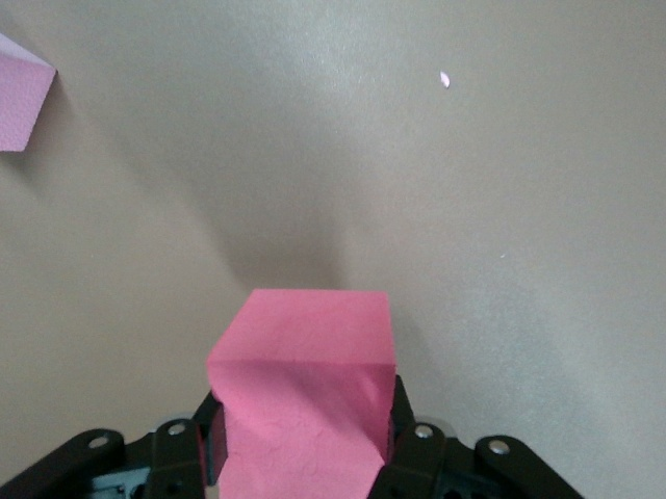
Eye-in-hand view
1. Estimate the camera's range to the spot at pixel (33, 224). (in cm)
27.2 cm
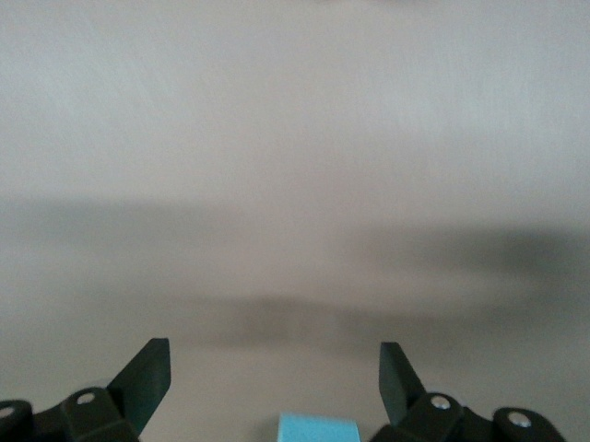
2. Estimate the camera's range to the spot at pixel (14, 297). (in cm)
25.8 cm
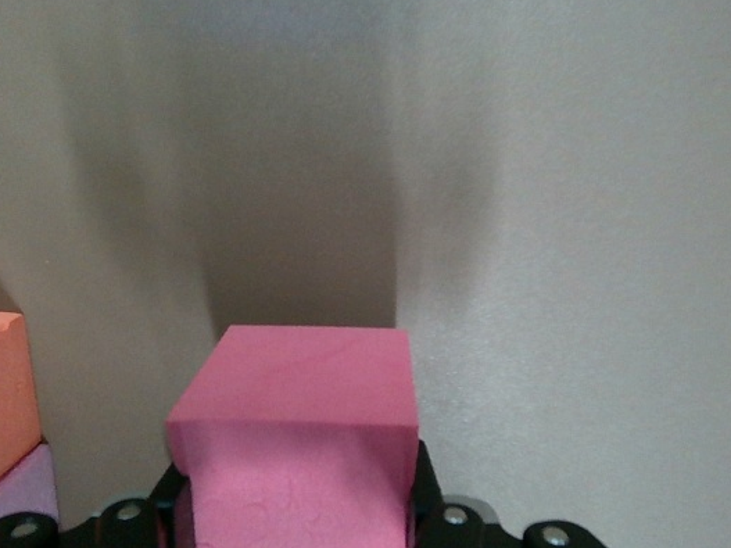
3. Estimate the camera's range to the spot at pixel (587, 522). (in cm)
21.9 cm
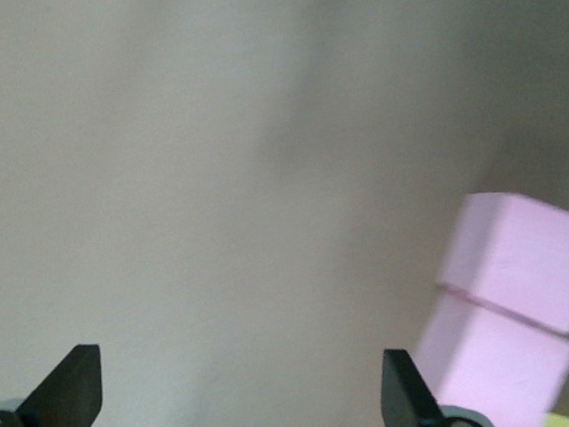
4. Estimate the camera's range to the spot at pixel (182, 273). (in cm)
32.8 cm
